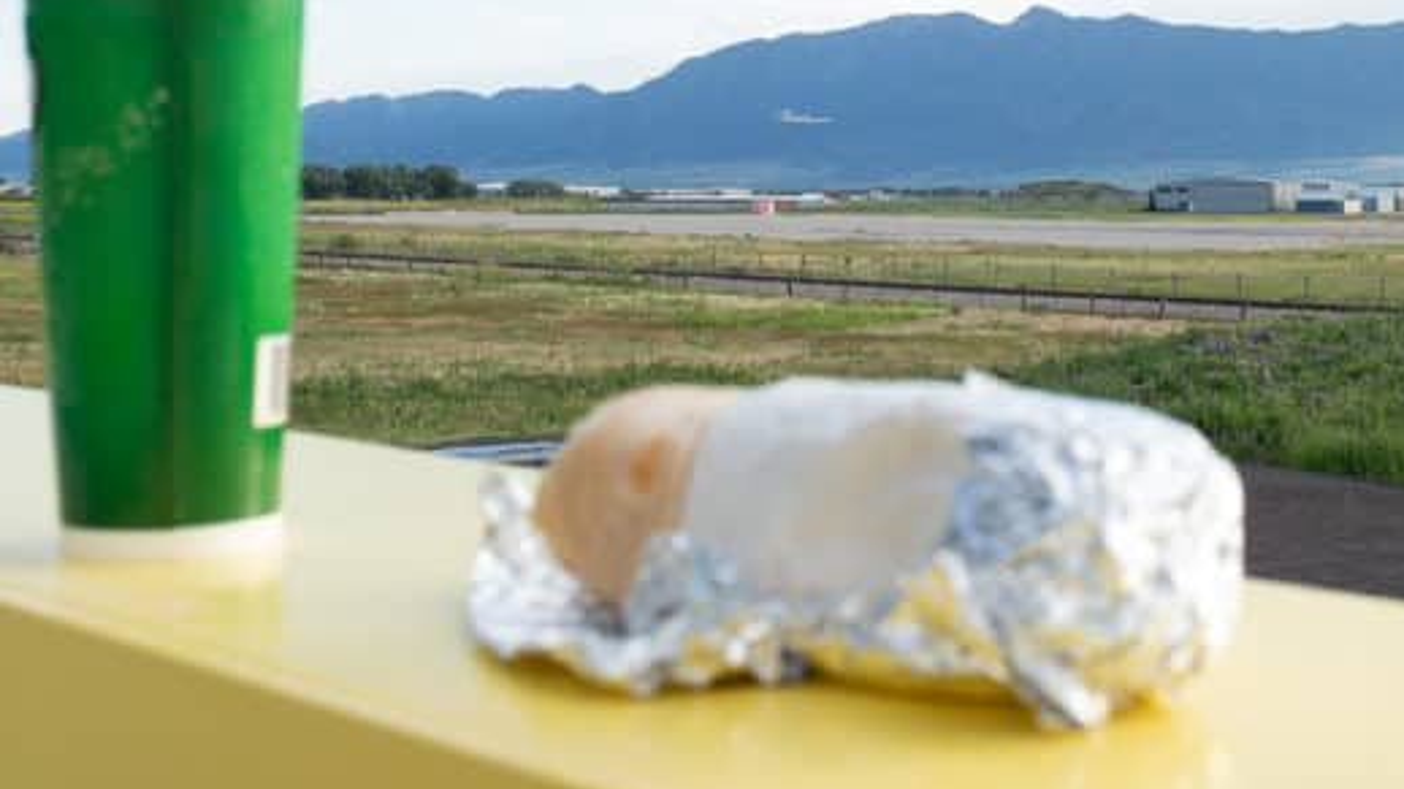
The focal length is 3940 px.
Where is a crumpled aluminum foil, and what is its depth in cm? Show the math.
Location: (979, 614)
Opposite edges: (470, 624), (1237, 546)
Span in pixels = sqrt((1237 - 470)^2 + (624 - 546)^2) = 771 px
True span ≈ 18.1 cm
Distance from the camera = focal length * true span / span in pixels = 3940 * 18.1 / 771 = 92.5 cm
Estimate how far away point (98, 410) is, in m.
1.128
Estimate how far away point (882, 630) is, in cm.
94.7
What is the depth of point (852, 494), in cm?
94.0
